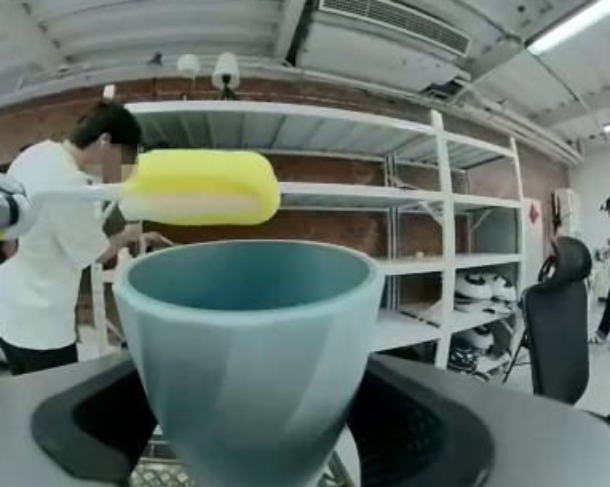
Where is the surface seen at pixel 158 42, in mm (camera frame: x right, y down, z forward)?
(-1146, -1710, 1394)

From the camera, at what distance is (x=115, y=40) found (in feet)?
3.98

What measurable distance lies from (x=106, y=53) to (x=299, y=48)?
1.72 m

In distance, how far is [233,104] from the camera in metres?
1.03

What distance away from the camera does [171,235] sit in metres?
1.53

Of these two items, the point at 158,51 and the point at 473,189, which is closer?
the point at 158,51

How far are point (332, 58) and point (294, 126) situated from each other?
2.659 feet

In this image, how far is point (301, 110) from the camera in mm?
1146

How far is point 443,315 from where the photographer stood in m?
1.43

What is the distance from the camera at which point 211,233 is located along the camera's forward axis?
1618 millimetres

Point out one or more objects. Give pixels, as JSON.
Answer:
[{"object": "cup", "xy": [249, 369]}]

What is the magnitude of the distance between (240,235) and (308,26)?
155.6 centimetres

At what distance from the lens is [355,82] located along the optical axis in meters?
1.80

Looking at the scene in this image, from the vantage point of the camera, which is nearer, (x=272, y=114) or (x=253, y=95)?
(x=272, y=114)

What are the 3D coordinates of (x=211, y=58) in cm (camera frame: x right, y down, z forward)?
(-66.0, -143.5, 146.1)

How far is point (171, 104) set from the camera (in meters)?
0.94

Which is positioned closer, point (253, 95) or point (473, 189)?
point (253, 95)

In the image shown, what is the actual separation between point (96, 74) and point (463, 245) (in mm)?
3595
